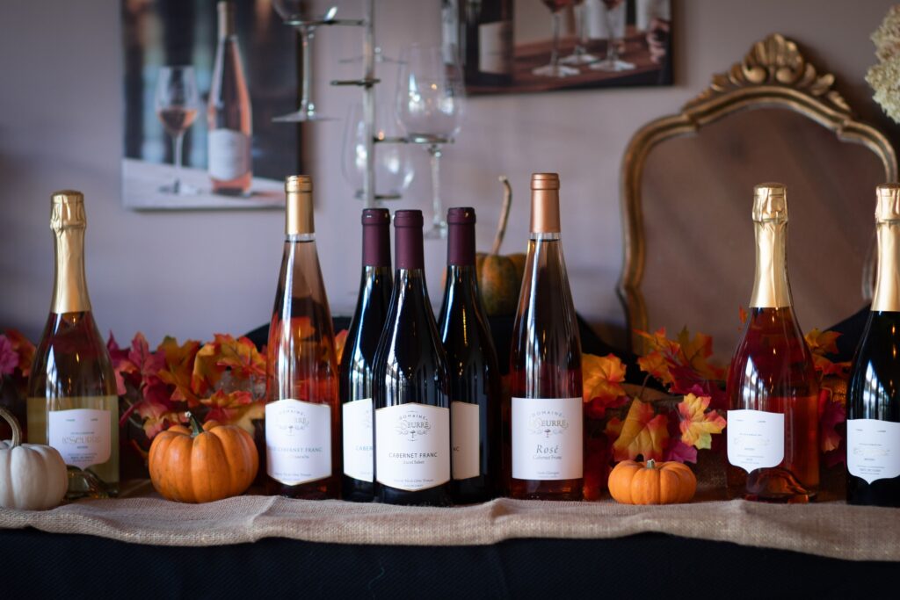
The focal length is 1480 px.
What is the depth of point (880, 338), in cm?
148.5
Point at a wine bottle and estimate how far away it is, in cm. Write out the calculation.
Position in the image: (545, 365)
Opposite edges: (545, 173), (547, 499)
Apparent size = √((547 − 545)² + (499 − 173)²) = 326 px
Real size ≈ 33.1 cm
Distance from the camera = focal length × real size ÷ apparent size = 1480 × 33.1 ÷ 326 = 150.3 cm
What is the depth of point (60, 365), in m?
1.549
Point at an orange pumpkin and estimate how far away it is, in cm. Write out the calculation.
Position in the image: (202, 461)
Opposite edges: (148, 465), (258, 458)
Apparent size = √((258 − 148)² + (465 − 458)²) = 110 px
Real size ≈ 11.3 cm
Distance from the camera = focal length × real size ÷ apparent size = 1480 × 11.3 ÷ 110 = 152.0 cm
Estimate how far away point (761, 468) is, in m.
1.460
